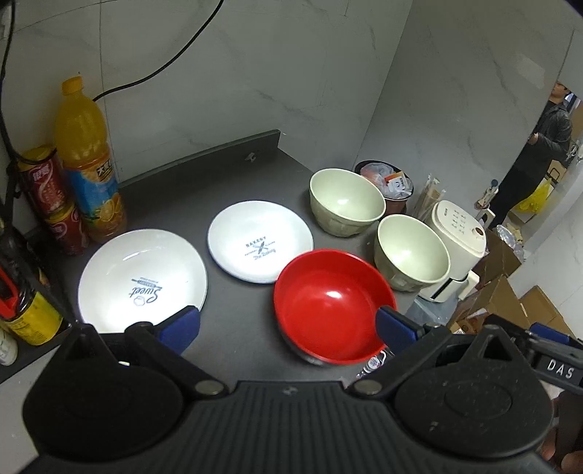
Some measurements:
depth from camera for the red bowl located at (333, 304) 40.1 cm
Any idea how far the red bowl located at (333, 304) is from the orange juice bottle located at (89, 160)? 40.9 cm
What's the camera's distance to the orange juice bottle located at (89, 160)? 28.7 cm
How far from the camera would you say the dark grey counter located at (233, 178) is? 57.5 cm
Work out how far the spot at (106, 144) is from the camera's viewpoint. 30.9 cm
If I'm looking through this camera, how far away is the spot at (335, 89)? 71.1 cm
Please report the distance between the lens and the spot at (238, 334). 36.2 cm
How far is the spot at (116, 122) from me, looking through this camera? 35.6 cm
